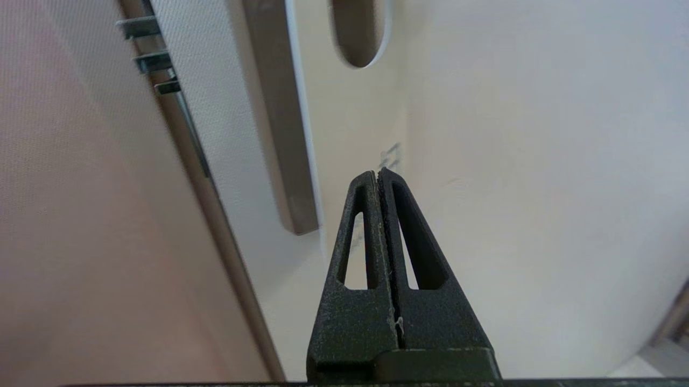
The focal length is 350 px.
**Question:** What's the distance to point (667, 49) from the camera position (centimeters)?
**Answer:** Roughly 40.0 cm.

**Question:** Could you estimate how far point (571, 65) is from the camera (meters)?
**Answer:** Roughly 0.346 m.

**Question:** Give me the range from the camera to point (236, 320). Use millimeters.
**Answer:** Roughly 366 mm.

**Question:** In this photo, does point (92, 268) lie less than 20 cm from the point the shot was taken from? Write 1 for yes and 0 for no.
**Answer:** 0

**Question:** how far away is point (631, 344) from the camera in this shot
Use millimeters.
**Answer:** Roughly 864 mm.

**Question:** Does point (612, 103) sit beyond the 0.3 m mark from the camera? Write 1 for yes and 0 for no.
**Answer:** 1

